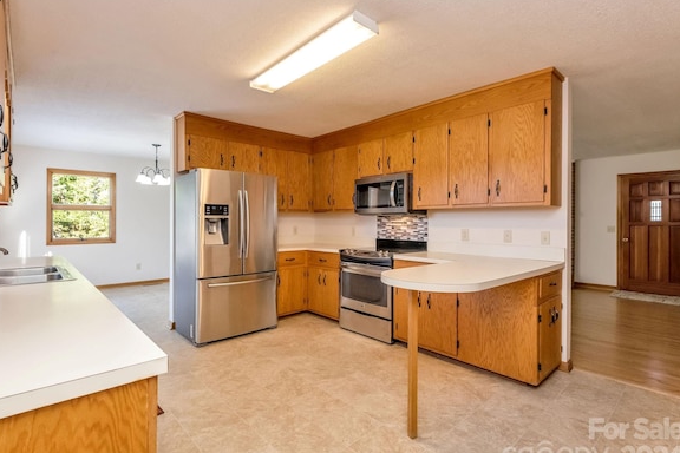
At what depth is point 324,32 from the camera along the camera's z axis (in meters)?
2.13

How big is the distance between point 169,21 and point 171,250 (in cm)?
245

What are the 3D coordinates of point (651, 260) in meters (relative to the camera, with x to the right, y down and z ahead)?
(4.94, 0.54, 5.80)

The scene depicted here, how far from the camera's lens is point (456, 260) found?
118 inches

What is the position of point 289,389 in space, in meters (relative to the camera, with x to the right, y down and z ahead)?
(-0.36, 1.17, 2.52)

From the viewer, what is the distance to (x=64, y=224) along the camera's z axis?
18.8 ft

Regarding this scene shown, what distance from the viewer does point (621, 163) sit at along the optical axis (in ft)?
19.7

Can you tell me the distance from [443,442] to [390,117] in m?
3.00

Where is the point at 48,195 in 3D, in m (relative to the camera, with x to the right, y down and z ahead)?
(-4.57, -0.49, 5.55)

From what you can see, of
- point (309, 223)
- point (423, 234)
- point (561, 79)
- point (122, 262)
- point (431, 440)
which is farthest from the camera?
point (122, 262)

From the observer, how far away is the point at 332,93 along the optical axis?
3.16 meters

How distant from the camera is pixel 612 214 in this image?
611cm

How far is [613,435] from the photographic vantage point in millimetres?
2020

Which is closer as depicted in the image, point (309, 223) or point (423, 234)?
point (423, 234)

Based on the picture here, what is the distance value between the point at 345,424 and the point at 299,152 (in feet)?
11.2

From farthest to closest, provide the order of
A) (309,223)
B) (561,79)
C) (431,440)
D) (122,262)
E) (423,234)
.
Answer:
(122,262) > (309,223) > (423,234) > (561,79) > (431,440)

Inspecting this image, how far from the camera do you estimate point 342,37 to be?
212cm

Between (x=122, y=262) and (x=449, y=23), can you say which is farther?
(x=122, y=262)

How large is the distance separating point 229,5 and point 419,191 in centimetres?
226

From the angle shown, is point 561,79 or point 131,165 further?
point 131,165

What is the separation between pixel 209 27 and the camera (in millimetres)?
2114

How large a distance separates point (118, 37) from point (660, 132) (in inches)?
228

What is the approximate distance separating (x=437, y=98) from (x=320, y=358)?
255 centimetres
